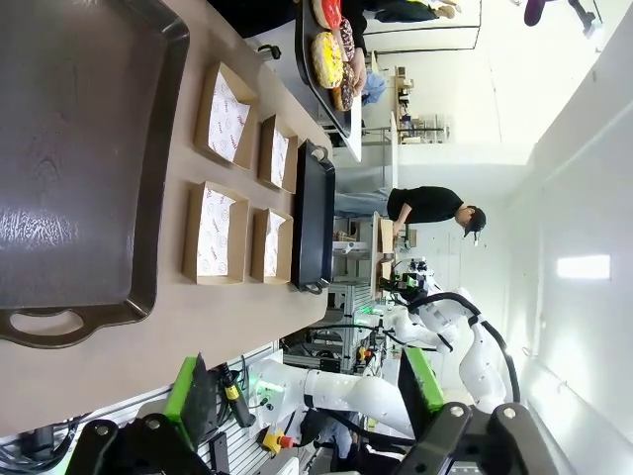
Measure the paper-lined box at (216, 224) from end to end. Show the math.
Real span ≈ 15.5 cm
Opposite edges: (212, 284), (220, 185)
Apparent span = sqrt((220 - 212)^2 + (284 - 185)^2) = 99 px
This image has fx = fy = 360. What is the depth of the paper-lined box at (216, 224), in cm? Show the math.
Depth = focal length * real span / apparent span = 360 * 15.5 / 99 = 56.4 cm
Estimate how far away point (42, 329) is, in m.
0.26
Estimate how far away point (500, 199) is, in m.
4.44
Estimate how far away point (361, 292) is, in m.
2.62
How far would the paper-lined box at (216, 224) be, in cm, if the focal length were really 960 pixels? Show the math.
Depth = focal length * real span / apparent span = 960 * 15.5 / 99 = 150.3 cm
